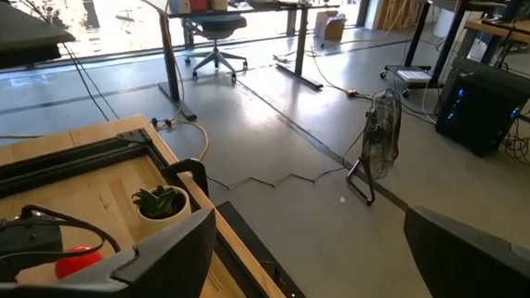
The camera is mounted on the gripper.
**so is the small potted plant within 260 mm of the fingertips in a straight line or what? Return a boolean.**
false

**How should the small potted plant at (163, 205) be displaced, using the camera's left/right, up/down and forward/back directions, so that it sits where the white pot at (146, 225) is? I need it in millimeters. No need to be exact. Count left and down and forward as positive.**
21, 27, -9

